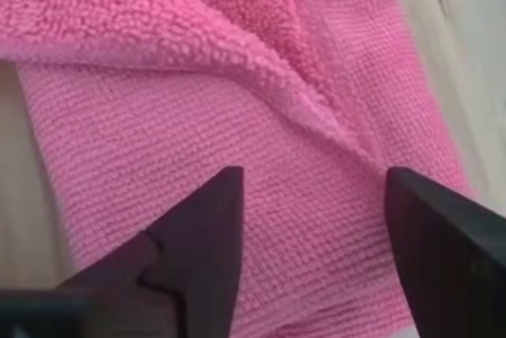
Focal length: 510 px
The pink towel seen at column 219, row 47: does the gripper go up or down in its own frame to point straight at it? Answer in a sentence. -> In the gripper's frame, pointing straight at the pink towel seen at column 219, row 47 requires the gripper to move up.
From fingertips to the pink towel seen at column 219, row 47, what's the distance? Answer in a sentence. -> Measured at the fingertips, my distance to the pink towel seen at column 219, row 47 is 40 mm.
